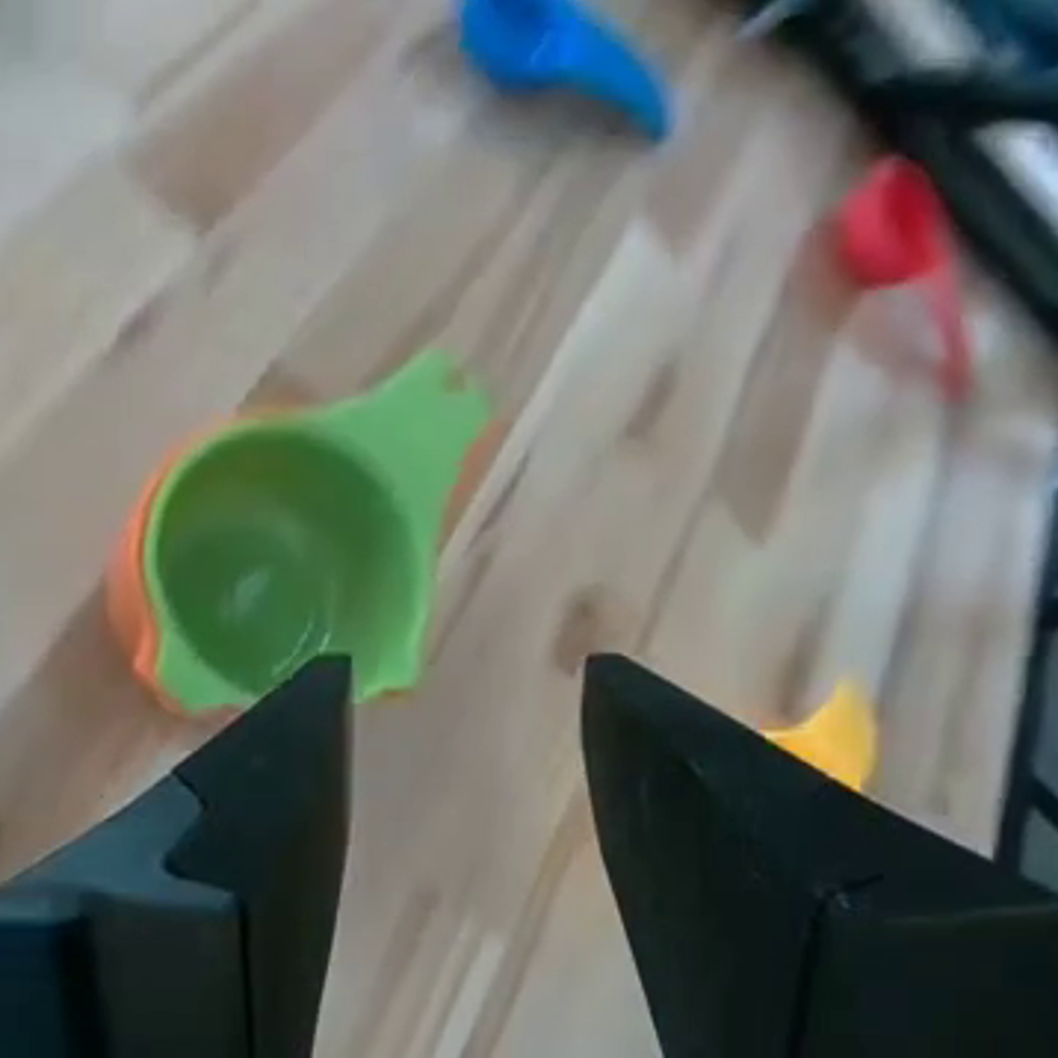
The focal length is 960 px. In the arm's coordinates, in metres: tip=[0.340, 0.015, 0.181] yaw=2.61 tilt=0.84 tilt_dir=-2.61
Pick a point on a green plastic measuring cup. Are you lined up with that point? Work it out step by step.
Green plastic measuring cup: pixel (299, 509)
Going straight down, the gripper lands at: (106, 817)
Gap right in the image ~ 0.038 m
Gap up in the image ~ 0.085 m
Image right, in the arm's axes = (cos(yaw), sin(yaw)) = (cos(2.61), sin(2.61)) = (-0.862, 0.507)
Image up, in the arm's axes = (-sin(yaw), cos(yaw)) = (-0.507, -0.862)
Move = gap right * image right + gap up * image up = 0.038 * (-0.862, 0.507) + 0.085 * (-0.507, -0.862) = (-0.076, -0.054) m
Goal = tip + move = (0.340, 0.015) + (-0.076, -0.054) = (0.264, -0.039) m
Distance to move = sqrt((-0.076)**2 + (-0.054)**2) = 0.093 m
Lined up (within 0.02 m)? 0.093 >= 0.02, so no
